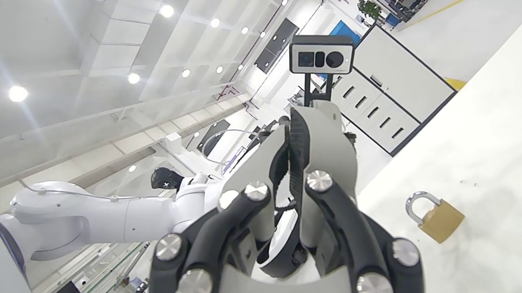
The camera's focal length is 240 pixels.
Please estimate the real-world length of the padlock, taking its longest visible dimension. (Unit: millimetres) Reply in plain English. I make the padlock about 65 mm.
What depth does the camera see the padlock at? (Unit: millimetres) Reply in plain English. 281 mm from the camera.
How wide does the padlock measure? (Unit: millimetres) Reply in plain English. I'd say 44 mm.
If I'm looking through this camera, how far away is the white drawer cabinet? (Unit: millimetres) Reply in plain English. I'd estimate 1985 mm.
